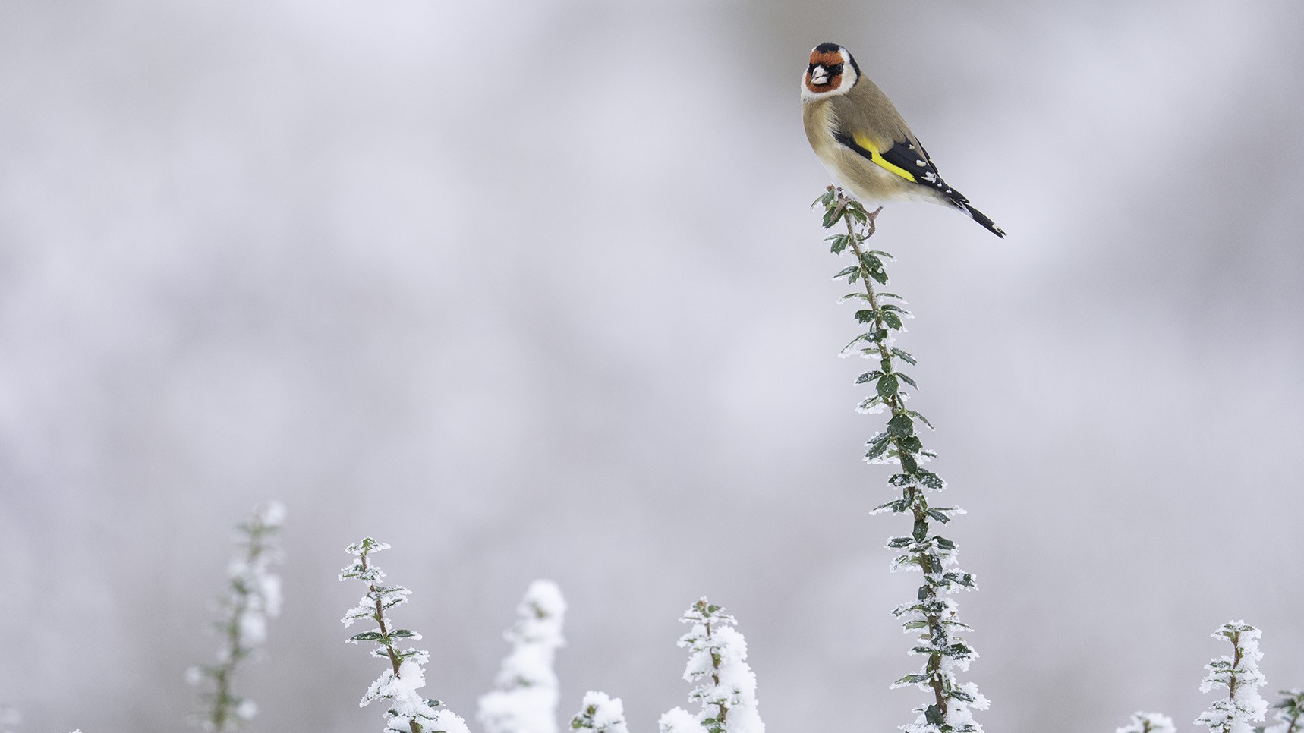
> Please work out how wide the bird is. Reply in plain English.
The bird is approximately 0.042 m in width.
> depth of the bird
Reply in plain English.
Along the camera's viewing axis, the bird is 0.701 m out.
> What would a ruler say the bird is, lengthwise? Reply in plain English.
Taking its longest dimension, the bird measures about 0.115 m.
